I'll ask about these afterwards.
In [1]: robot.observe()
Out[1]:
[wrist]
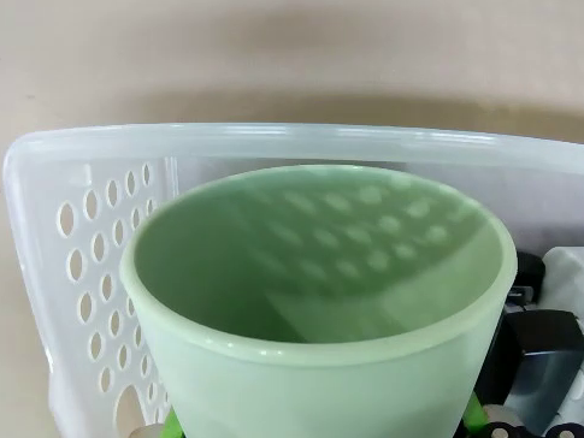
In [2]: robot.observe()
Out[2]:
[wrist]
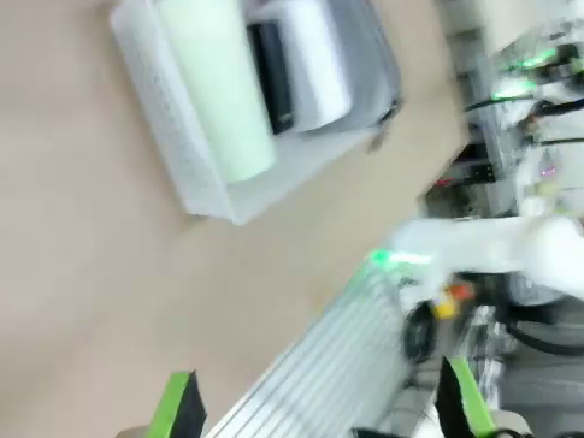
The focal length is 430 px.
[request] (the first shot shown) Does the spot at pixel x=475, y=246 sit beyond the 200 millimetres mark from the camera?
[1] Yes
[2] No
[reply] [2] No
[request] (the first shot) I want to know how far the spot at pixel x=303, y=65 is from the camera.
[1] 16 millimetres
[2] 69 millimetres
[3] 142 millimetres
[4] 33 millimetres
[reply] [3] 142 millimetres
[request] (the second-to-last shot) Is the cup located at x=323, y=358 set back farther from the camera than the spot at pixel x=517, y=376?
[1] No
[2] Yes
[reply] [1] No
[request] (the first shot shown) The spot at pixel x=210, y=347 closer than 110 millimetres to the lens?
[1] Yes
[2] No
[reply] [1] Yes
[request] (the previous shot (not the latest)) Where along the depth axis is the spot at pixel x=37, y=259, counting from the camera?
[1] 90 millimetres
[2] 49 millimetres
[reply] [1] 90 millimetres
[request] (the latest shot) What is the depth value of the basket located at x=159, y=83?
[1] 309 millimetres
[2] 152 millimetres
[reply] [1] 309 millimetres
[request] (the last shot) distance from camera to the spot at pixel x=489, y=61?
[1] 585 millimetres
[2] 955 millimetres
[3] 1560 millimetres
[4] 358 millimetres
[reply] [3] 1560 millimetres
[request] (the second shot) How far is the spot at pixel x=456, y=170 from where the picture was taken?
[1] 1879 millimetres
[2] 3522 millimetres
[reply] [1] 1879 millimetres
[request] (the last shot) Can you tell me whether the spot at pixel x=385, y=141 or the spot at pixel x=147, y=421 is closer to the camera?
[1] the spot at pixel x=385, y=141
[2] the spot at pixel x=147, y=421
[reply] [2] the spot at pixel x=147, y=421
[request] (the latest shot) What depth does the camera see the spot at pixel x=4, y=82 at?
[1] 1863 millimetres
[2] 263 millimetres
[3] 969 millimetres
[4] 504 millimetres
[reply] [2] 263 millimetres
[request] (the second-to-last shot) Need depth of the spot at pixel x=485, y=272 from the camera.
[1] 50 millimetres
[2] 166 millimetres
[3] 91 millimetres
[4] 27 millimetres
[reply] [3] 91 millimetres
